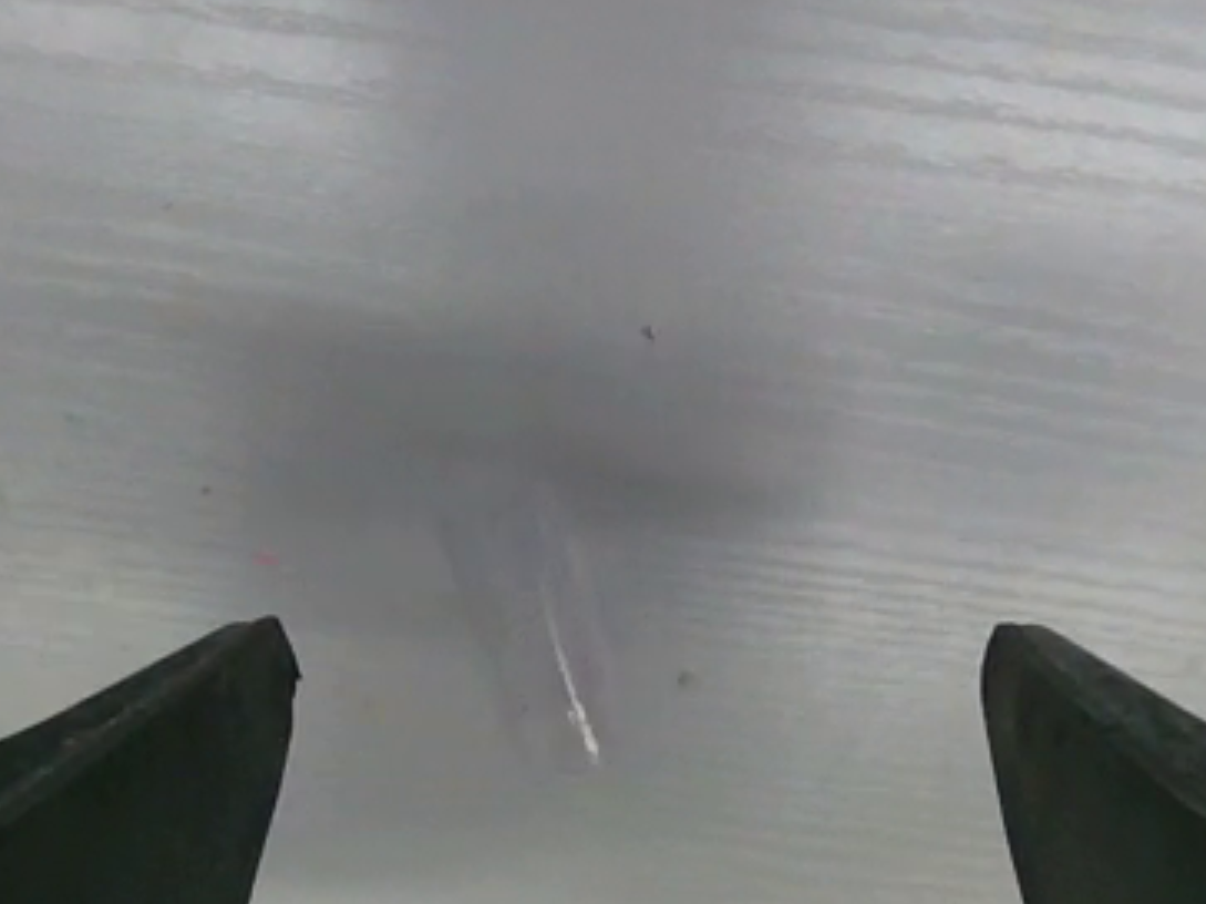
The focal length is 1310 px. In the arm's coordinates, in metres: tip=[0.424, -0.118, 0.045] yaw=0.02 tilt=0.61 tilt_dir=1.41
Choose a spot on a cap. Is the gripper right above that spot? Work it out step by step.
Cap: at (529, 636)
Spot straight below the gripper: (615, 550)
Gap right in the picture ≈ -0.012 m
Gap up in the picture ≈ -0.013 m
Picture right, in the arm's axes = (cos(yaw), sin(yaw)) = (cos(0.02), sin(0.02)) = (1.000, 0.020)
Picture up, in the arm's axes = (-sin(yaw), cos(yaw)) = (-0.020, 1.000)
Move = gap right · picture right + gap up · picture up = -0.012 · (1.000, 0.020) + (-0.013) · (-0.020, 1.000) = (-0.012, -0.013) m
Target = tip + move = (0.424, -0.118) + (-0.012, -0.013) = (0.412, -0.131) m
Length of the move = √((-0.012)² + (-0.013)²) = 0.018 m
Lined up (within 0.02 m)? 0.018 < 0.02, so yes
